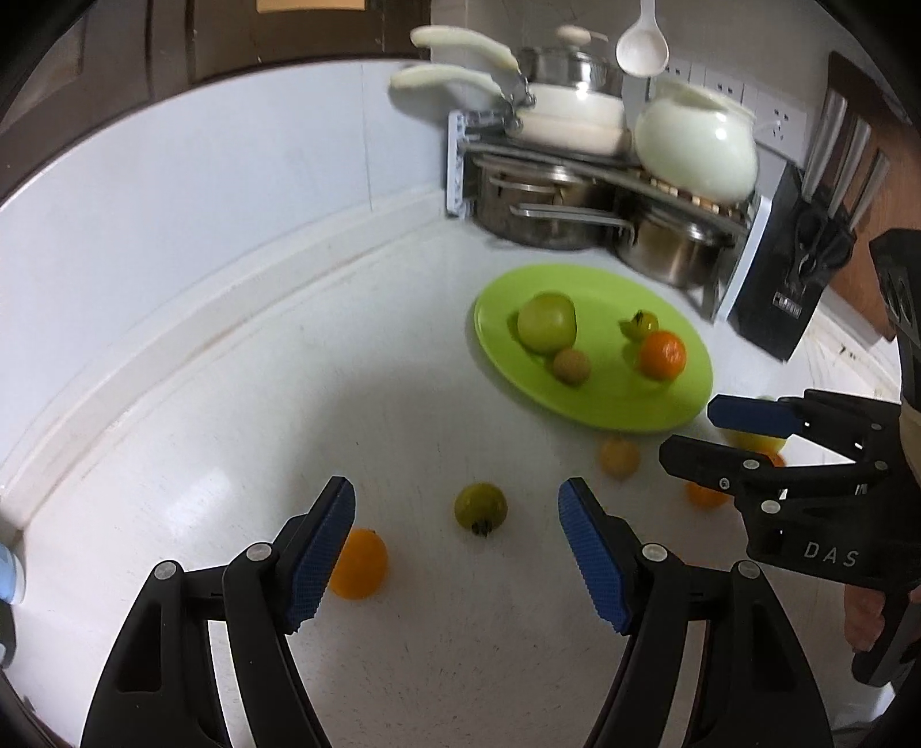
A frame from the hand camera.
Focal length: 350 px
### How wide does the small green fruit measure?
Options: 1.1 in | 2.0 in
1.1 in

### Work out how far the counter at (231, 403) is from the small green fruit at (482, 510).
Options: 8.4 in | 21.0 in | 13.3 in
8.4 in

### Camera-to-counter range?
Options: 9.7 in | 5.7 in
9.7 in

